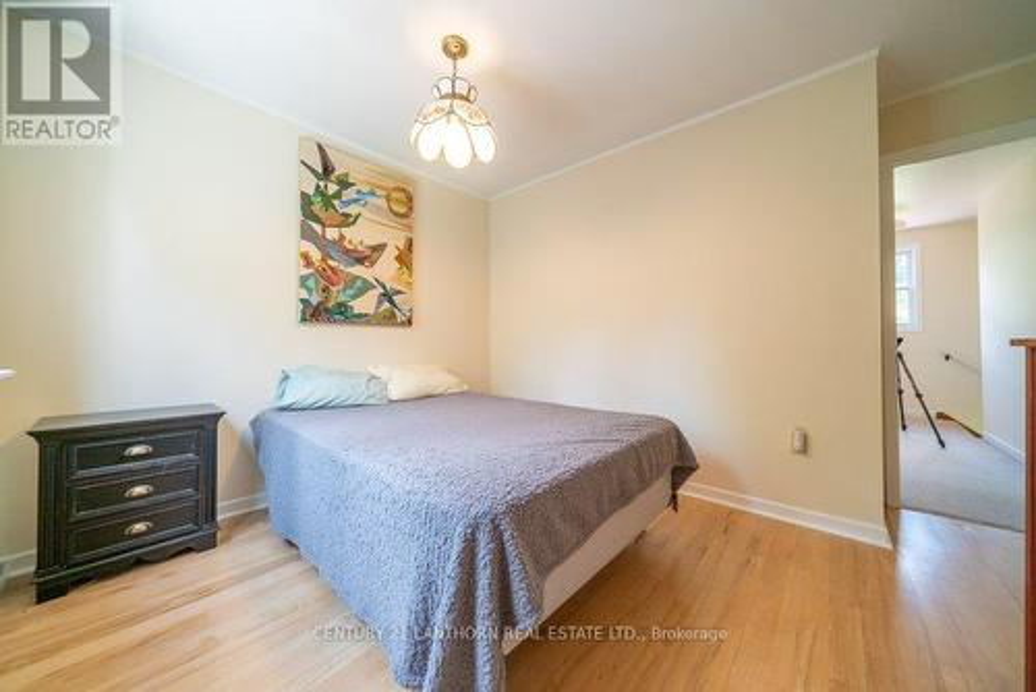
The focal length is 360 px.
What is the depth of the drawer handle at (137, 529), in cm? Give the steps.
Edge pixels: (124, 532), (153, 524)
Physical size ~ 13.5 cm
Size in the image = sqrt((153 - 124)**2 + (532 - 524)**2) = 30 px
Distance from the camera = focal length * physical size / size in the image = 360 * 13.5 / 30 = 162.0 cm
